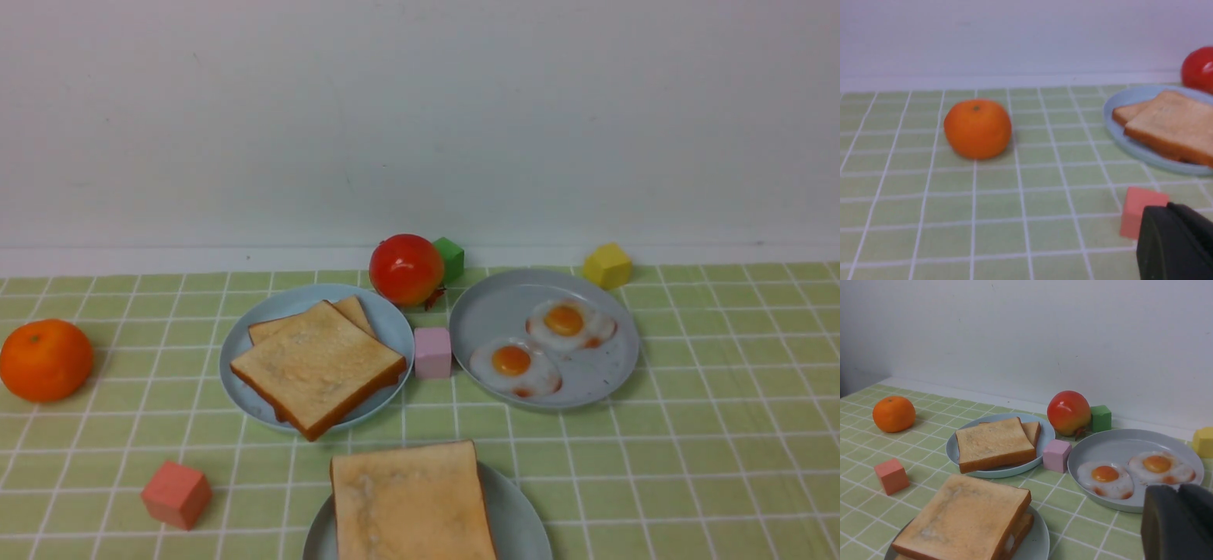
| pixel 1113,549 distance from the sandwich at 962,517 (millimetres) | 174 |
| pixel 855,373 distance from pixel 1004,357 (millimetres) | 575 |
| pixel 1096,415 distance from pixel 914,506 (millimetres) | 324 |
| pixel 987,423 distance from pixel 925,509 (millimetres) | 250 |
| depth of pixel 914,506 (millimetres) | 498 |
| depth of pixel 925,509 (millimetres) | 416 |
| range to the sandwich at 962,517 (millimetres) | 399 |
| camera depth of pixel 987,423 (millimetres) | 640 |
